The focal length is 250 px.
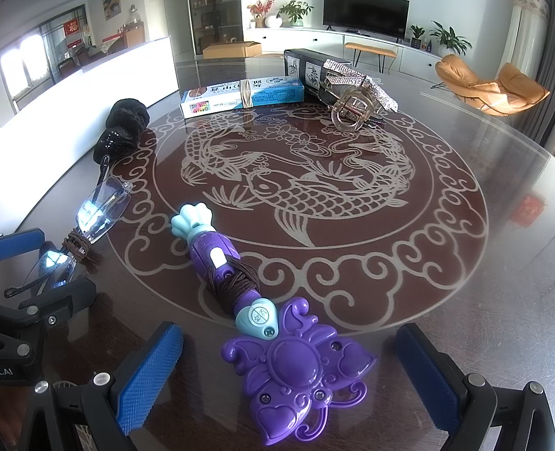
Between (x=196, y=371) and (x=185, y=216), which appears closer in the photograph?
(x=196, y=371)

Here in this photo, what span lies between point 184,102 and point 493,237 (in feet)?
1.014

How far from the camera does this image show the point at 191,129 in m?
0.233

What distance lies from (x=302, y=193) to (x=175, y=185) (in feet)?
0.304

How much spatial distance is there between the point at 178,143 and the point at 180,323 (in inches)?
6.71

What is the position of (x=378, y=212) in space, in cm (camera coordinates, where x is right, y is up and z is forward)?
(6.3, 0.9, 15.1)

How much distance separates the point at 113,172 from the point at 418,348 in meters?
0.257

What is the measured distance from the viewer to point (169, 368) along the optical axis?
0.277 ft

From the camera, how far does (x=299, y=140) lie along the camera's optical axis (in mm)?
207

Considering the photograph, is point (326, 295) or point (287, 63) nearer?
point (326, 295)

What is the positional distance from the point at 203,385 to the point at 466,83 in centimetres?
195.2

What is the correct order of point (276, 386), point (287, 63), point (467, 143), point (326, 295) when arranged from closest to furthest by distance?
point (276, 386) → point (326, 295) → point (467, 143) → point (287, 63)

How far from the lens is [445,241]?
135mm

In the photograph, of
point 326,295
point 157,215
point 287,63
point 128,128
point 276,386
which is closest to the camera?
point 276,386

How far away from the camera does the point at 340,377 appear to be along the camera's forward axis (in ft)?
0.251

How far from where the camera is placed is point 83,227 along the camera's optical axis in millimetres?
127

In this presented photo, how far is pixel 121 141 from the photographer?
0.595ft

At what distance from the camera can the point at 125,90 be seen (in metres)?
0.250

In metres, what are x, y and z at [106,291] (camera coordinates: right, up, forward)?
(-0.100, -0.035, 0.119)

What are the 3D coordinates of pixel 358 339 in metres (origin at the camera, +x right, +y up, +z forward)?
(0.036, -0.050, 0.101)

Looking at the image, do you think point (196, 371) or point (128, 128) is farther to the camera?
point (128, 128)

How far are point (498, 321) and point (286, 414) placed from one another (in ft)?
0.427

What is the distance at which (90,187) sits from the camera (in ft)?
0.611
